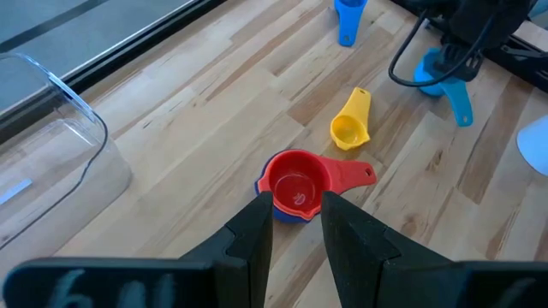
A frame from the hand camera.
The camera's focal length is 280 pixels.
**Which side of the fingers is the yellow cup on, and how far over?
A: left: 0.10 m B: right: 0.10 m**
B

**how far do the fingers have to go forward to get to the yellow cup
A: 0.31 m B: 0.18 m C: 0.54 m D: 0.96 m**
A

